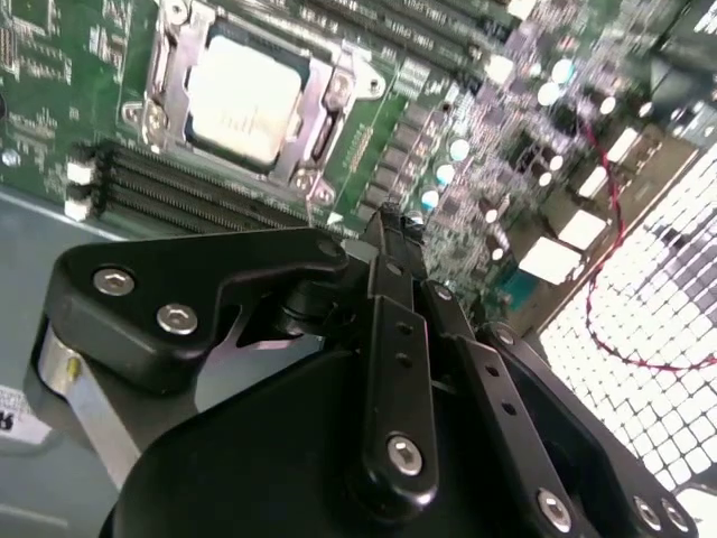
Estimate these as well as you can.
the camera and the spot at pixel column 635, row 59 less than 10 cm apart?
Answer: nope
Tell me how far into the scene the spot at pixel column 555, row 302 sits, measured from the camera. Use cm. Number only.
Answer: 20.6
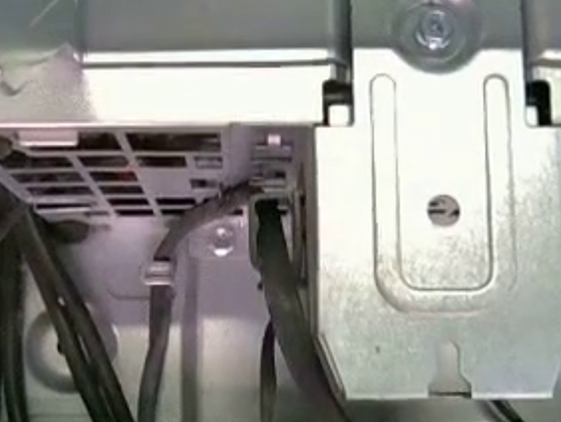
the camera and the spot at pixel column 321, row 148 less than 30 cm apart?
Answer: yep
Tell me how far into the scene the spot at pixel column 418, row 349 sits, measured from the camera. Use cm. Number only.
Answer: 14.7
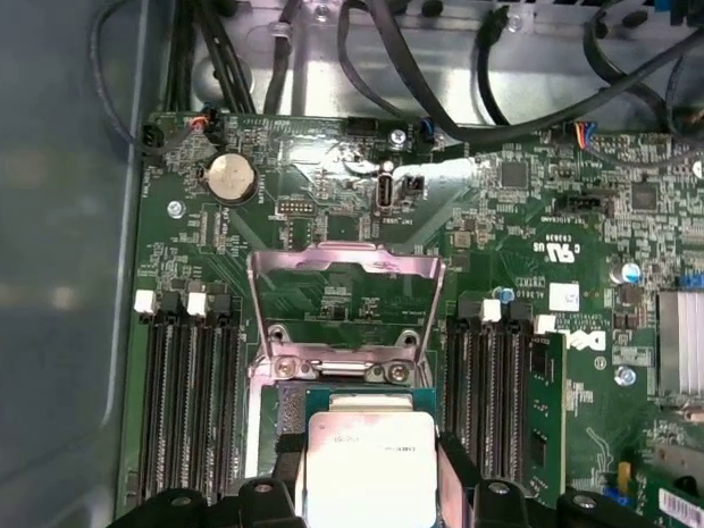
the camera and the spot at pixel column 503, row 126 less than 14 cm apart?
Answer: nope
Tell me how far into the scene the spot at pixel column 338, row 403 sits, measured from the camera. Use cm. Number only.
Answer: 15.3
